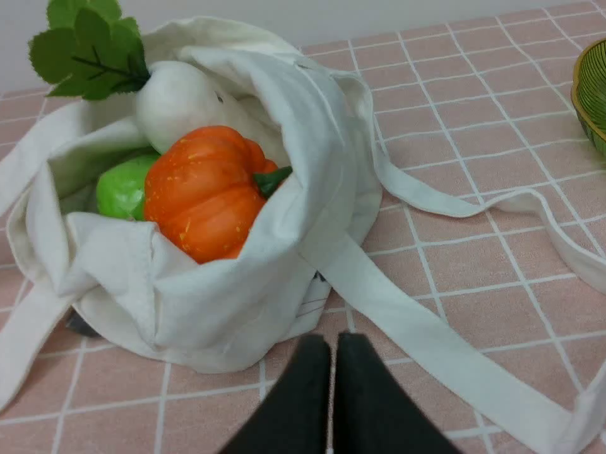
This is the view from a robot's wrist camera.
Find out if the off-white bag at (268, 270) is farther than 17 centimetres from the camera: yep
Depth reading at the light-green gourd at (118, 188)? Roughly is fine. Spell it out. thirty centimetres
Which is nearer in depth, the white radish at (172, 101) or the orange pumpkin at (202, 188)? the orange pumpkin
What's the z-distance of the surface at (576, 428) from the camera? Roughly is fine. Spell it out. twenty-four centimetres
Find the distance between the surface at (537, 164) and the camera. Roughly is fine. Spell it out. thirty-eight centimetres
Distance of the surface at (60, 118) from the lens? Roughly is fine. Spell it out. thirty-one centimetres
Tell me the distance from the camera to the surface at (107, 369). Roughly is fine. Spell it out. thirty centimetres
